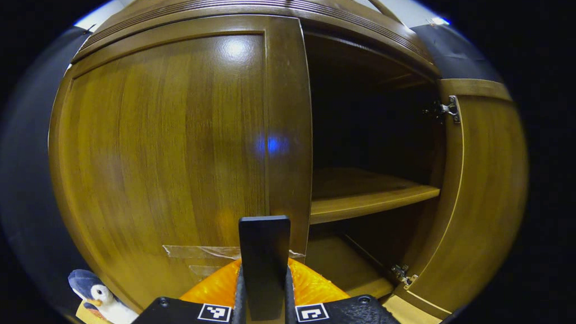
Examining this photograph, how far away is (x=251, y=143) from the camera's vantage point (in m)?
0.121

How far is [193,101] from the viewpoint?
0.104m

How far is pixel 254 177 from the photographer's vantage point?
125 millimetres

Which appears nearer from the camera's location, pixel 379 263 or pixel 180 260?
pixel 180 260

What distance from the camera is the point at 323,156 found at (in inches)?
16.50

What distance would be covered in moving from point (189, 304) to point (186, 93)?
0.142m

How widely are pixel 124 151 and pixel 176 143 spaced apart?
45 millimetres

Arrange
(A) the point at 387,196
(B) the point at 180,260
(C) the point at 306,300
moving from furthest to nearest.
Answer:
(A) the point at 387,196 > (B) the point at 180,260 > (C) the point at 306,300

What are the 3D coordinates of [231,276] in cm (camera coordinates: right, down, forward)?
(-3.6, 8.6, 9.2)

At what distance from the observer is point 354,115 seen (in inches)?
16.41

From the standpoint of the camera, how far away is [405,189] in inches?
8.63

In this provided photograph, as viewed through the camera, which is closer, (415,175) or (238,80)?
(238,80)

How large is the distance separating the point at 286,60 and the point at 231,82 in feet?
0.147

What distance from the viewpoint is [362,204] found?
0.167 m

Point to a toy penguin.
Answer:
[97,302]

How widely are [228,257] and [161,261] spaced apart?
0.067 meters

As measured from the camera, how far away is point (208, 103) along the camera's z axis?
10.8 cm

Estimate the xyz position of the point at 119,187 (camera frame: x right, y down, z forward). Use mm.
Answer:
(-129, 18, 91)
